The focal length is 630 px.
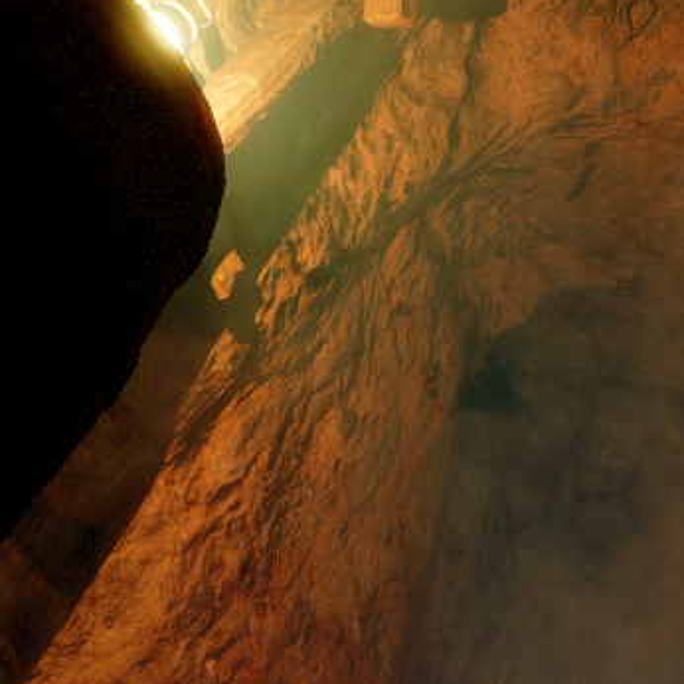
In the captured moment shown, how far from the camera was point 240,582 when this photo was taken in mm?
3582

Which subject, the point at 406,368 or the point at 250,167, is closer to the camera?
the point at 250,167

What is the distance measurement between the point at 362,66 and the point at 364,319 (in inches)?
64.4

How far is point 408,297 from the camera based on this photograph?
453 centimetres

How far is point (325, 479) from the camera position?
13.3 ft

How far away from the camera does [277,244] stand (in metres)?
2.99

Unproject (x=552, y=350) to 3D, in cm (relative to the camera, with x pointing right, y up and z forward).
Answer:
(200, -5, 618)

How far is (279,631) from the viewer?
387 cm

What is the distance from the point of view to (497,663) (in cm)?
818

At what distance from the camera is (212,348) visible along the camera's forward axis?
283cm

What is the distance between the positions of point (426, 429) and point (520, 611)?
4679 mm

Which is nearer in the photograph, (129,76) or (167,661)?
(129,76)

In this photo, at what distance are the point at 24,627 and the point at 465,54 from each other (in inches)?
144

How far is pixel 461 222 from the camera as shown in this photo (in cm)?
479

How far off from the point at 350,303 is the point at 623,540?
5.46 m

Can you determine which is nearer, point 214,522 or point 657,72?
point 214,522

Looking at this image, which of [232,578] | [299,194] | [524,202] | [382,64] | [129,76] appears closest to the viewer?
[129,76]

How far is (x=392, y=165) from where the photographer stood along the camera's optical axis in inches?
137

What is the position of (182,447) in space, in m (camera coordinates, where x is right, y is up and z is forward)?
(-0.78, -0.50, 3.13)

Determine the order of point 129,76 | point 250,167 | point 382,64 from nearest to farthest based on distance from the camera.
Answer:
point 129,76, point 250,167, point 382,64

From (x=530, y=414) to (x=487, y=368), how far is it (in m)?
0.69

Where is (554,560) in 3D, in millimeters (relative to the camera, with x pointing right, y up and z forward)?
(2640, -2671, 8441)

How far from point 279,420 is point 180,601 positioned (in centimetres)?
101
